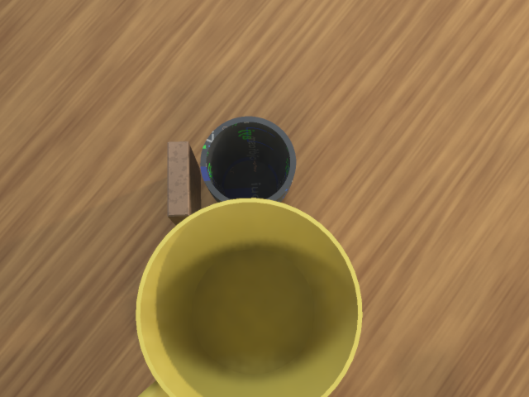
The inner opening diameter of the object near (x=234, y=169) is 4.8cm.
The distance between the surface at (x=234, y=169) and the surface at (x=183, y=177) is 6.8cm.
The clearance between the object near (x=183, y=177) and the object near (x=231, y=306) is 1.4cm.
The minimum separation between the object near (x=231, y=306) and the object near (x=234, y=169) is 0.7cm.
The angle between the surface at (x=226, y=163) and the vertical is 10°.
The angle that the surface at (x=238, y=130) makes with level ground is 88°.
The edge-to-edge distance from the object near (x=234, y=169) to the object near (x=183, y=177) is 0.7cm.
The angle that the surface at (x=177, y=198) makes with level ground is 0°.
